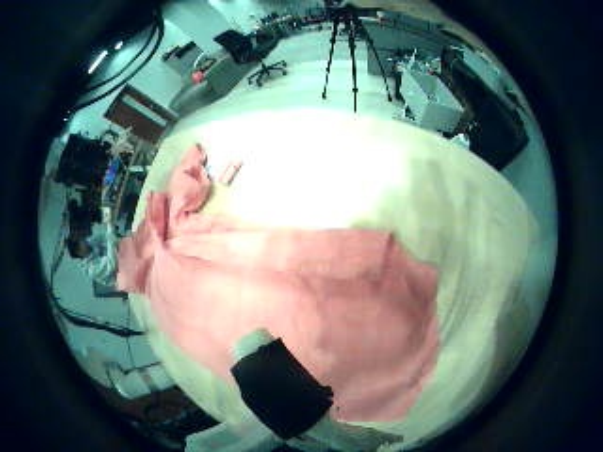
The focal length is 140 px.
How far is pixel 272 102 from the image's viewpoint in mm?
1334

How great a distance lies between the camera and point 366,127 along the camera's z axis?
134mm

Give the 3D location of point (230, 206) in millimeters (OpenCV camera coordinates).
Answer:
(-85, -21, 172)

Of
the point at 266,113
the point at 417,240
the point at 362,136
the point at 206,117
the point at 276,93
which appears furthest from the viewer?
the point at 206,117

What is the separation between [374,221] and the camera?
0.379 feet

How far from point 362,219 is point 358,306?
3.01 inches

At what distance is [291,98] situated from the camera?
4.086 ft

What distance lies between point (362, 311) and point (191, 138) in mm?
465

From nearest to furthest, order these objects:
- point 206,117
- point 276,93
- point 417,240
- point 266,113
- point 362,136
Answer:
point 417,240, point 362,136, point 266,113, point 276,93, point 206,117

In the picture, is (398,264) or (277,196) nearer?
(398,264)

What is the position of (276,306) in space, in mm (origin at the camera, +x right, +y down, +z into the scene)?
(-21, 84, 129)

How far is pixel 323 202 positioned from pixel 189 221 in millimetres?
184

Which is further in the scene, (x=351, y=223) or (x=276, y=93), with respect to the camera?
(x=276, y=93)

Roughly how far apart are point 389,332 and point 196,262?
23.6cm

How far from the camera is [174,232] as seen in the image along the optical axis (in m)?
0.185

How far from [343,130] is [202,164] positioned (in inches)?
9.18

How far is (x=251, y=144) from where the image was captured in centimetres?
18.4

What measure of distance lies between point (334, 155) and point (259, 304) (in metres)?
0.177

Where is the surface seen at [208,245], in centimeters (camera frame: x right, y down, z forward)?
(-9.1, 2.4, 13.1)

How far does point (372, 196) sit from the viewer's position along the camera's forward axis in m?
0.120

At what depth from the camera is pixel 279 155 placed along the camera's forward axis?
0.162 meters

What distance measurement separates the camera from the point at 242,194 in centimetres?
16.9

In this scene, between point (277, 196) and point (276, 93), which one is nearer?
point (277, 196)
